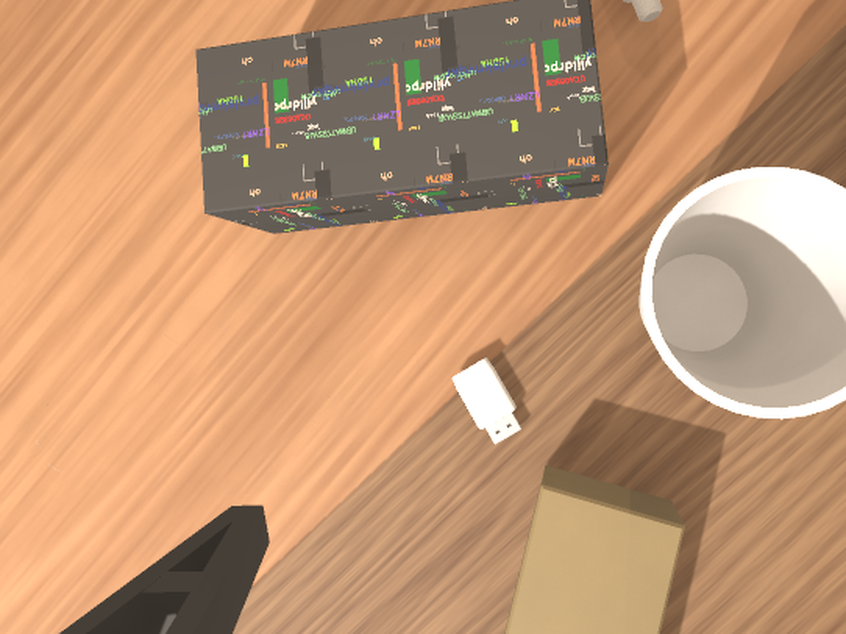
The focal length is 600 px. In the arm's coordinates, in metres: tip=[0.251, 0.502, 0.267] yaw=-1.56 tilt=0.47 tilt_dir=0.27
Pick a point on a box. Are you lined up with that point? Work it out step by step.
Box: pixel (405, 117)
Spot straight below the gripper: (578, 386)
Error right in the image ≈ -0.068 m
Error up in the image ≈ 0.110 m
Image right, in the arm's axes = (cos(yaw), sin(yaw)) = (cos(-1.56), sin(-1.56)) = (0.011, -1.000)
Image up, in the arm's axes = (-sin(yaw), cos(yaw)) = (1.000, 0.011)
Move = error right × image right + error up × image up = -0.068 × (0.011, -1.000) + 0.110 × (1.000, 0.011) = (0.109, 0.069) m
Target = tip + move = (0.251, 0.502) + (0.109, 0.069) = (0.360, 0.571) m
Length of the move = √(0.109² + 0.069²) = 0.129 m
Lined up (within 0.02 m)? 0.129 ≥ 0.02, so no
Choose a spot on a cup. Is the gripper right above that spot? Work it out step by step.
Cup: pixel (773, 292)
Spot straight below the gripper: (578, 386)
Error right in the image ≈ 0.077 m
Error up in the image ≈ 0.041 m
Image right, in the arm's axes = (cos(yaw), sin(yaw)) = (cos(-1.56), sin(-1.56)) = (0.011, -1.000)
Image up, in the arm's axes = (-sin(yaw), cos(yaw)) = (1.000, 0.011)
Move = error right × image right + error up × image up = 0.077 × (0.011, -1.000) + 0.041 × (1.000, 0.011) = (0.042, -0.077) m
Target = tip + move = (0.251, 0.502) + (0.042, -0.077) = (0.293, 0.425) m
Length of the move = √(0.042² + (-0.077)²) = 0.088 m
Lined up (within 0.02 m)? 0.088 ≥ 0.02, so no
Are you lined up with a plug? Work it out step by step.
Plug: pixel (487, 400)
Spot straight below the gripper: (578, 386)
Error right in the image ≈ -0.041 m
Error up in the image ≈ -0.007 m
Image right, in the arm's axes = (cos(yaw), sin(yaw)) = (cos(-1.56), sin(-1.56)) = (0.011, -1.000)
Image up, in the arm's axes = (-sin(yaw), cos(yaw)) = (1.000, 0.011)
Move = error right × image right + error up × image up = -0.041 × (0.011, -1.000) + (-0.007) × (1.000, 0.011) = (-0.007, 0.041) m
Target = tip + move = (0.251, 0.502) + (-0.007, 0.041) = (0.244, 0.543) m
Length of the move = √((-0.007)² + 0.041²) = 0.042 m
Lined up (within 0.02 m)? 0.042 ≥ 0.02, so no
